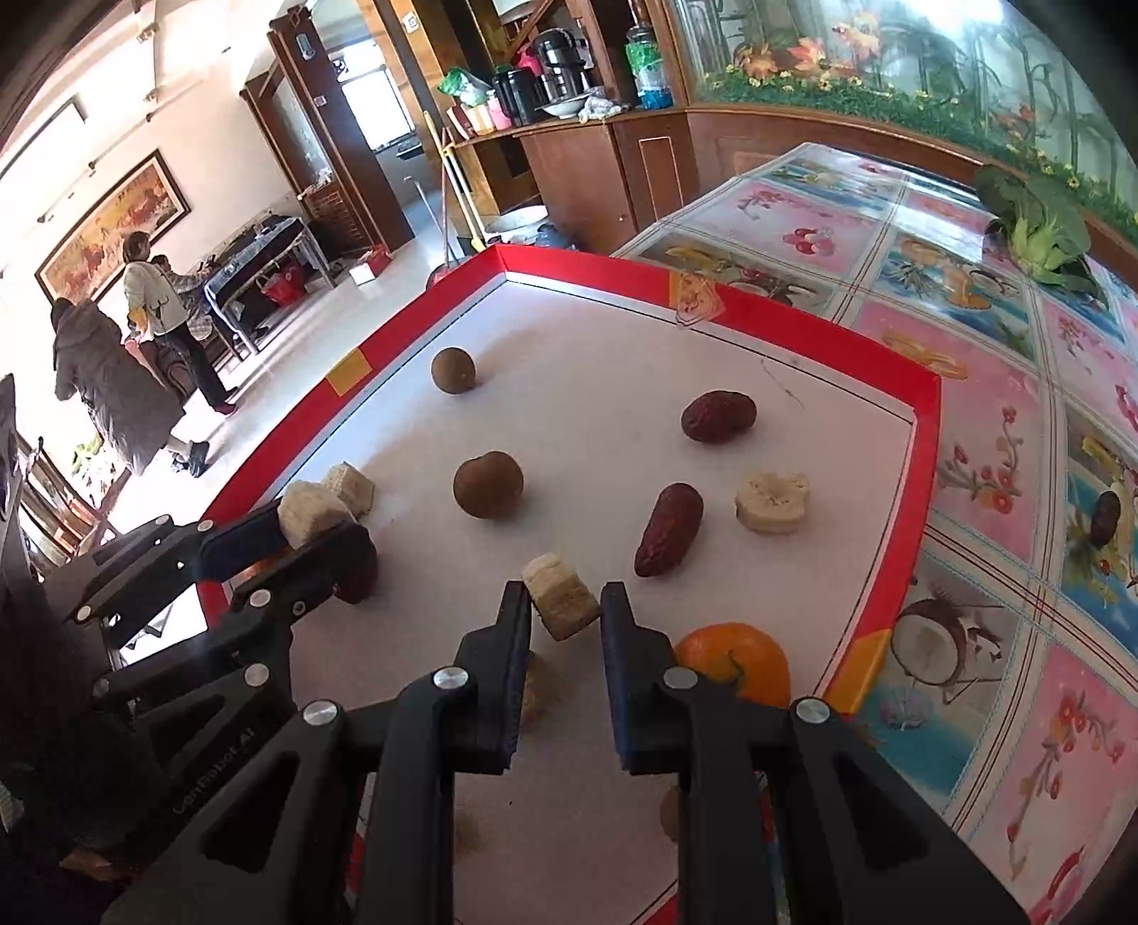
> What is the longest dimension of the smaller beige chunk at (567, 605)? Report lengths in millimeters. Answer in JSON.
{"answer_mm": 23}
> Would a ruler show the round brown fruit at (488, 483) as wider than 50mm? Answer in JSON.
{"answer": false}
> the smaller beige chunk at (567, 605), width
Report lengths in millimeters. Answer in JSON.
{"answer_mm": 13}
